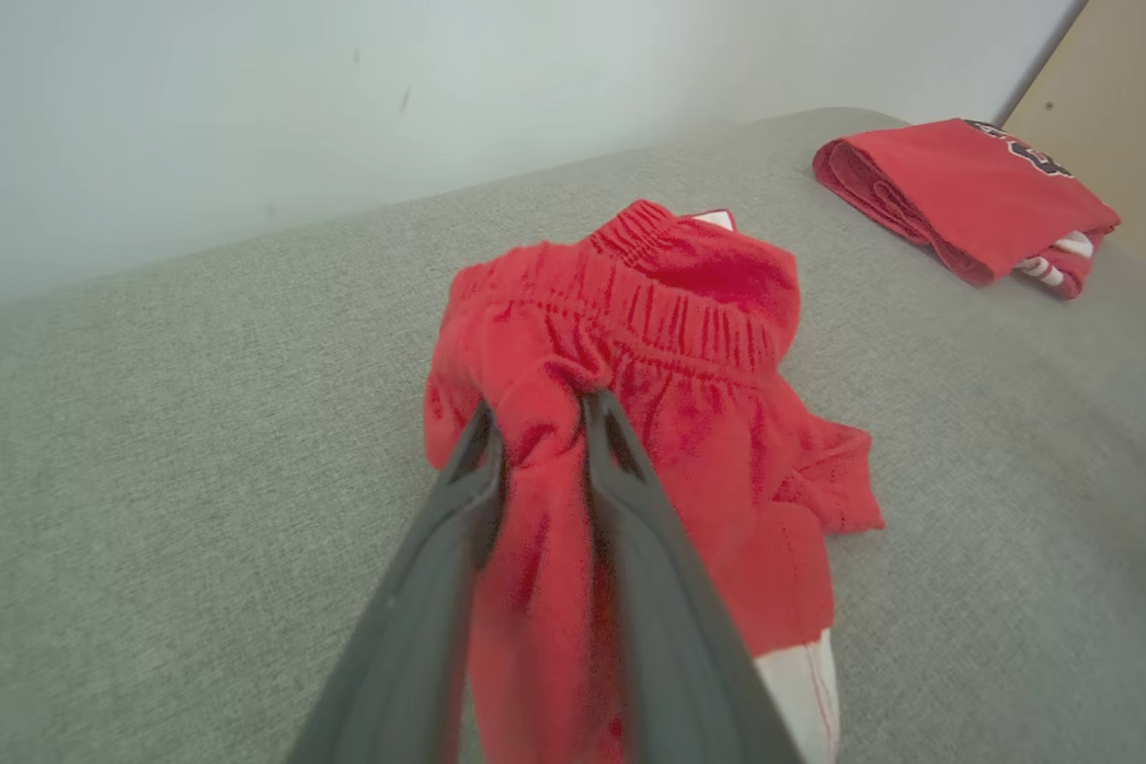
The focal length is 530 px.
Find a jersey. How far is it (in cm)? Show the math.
Position in the image: (964, 189)
Edge pixels: (863, 132), (1091, 269)
Apparent span = sqrt((1091 - 863)^2 + (269 - 132)^2) = 266 px
True span ≈ 16.3 cm
Distance from the camera = focal length * true span / apparent span = 530 * 16.3 / 266 = 32.5 cm
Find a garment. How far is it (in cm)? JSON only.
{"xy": [667, 305], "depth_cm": 11.9}
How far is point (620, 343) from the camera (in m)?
0.114
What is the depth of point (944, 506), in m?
0.230
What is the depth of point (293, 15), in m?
0.338
